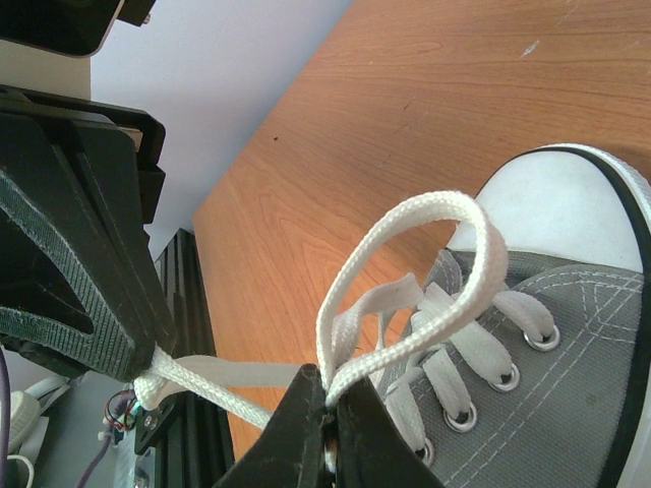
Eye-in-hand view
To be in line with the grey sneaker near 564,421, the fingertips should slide 6.3 centimeters right.
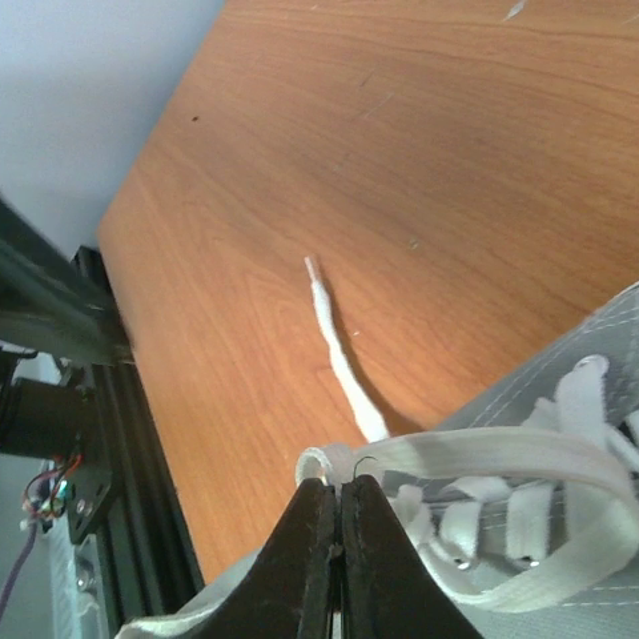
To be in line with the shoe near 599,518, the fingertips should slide 5.3 centimeters right.
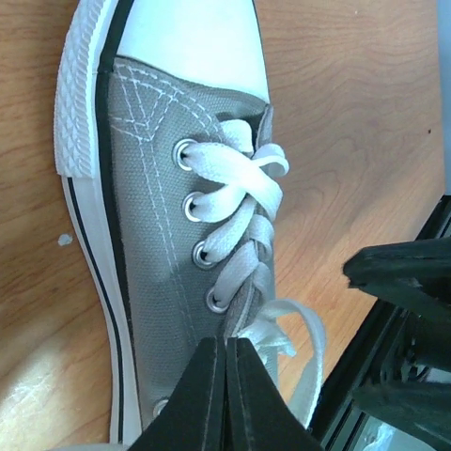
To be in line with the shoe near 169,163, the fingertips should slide 1.7 centimeters left.
